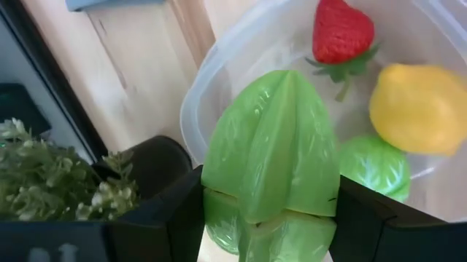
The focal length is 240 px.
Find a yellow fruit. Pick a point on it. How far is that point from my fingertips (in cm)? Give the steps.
Where the fingertips would meet: at (257, 174), depth ≈ 11.0 cm
Yellow fruit: at (419, 97), depth ≈ 10.7 cm
Forward = object depth - fingertip depth = 10.7 - 11.0 = -0.3 cm
Right of the fingertips ≈ 7.3 cm
Down from the fingertips ≈ -3.6 cm
Total distance = sqrt(forward^2 + right^2 + down^2) = sqrt((-0.3)^2 + 7.3^2 + (-3.6)^2) = 8.1 cm
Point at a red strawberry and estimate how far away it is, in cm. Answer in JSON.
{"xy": [344, 28], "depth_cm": 11.4}
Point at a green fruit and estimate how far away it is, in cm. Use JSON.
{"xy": [373, 164], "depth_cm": 13.1}
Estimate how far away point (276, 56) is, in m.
0.171
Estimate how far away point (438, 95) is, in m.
0.104
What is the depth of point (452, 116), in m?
0.104
